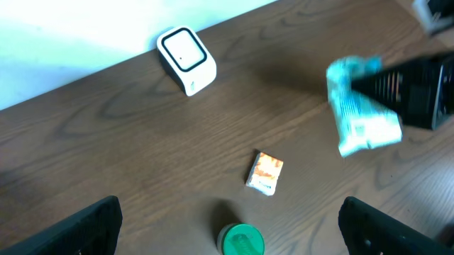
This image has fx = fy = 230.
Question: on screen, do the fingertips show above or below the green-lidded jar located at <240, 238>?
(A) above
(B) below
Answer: A

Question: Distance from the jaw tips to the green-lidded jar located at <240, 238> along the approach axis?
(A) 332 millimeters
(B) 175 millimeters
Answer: B

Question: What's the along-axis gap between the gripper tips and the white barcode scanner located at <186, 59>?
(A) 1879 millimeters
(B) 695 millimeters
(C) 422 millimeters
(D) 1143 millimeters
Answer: C

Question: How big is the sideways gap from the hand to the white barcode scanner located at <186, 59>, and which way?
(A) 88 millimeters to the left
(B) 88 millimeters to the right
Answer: A

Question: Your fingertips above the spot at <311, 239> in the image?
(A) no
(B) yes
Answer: B

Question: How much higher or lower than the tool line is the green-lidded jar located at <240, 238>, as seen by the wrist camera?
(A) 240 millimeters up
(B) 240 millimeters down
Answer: B

